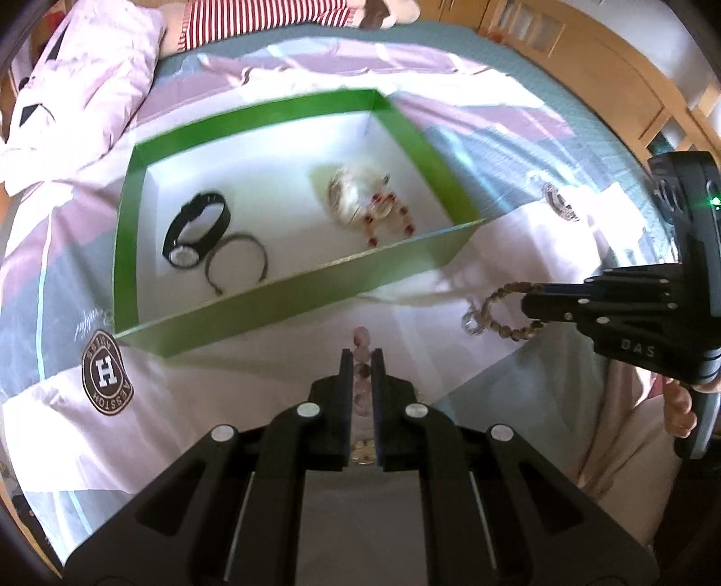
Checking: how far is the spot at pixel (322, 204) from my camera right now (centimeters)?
About 26.4 cm
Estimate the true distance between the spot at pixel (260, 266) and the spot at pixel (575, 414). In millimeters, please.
About 354 mm
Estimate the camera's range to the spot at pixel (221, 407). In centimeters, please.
About 17.8 cm
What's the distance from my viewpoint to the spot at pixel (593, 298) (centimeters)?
About 13.2 cm
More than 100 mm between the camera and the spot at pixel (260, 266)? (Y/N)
Y
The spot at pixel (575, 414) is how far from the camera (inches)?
About 8.2 in
